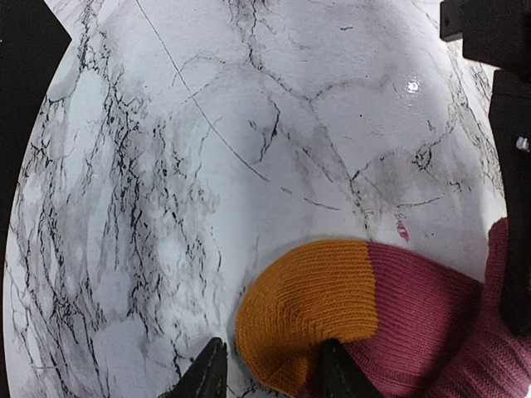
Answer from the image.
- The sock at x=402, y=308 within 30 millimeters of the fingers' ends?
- No.
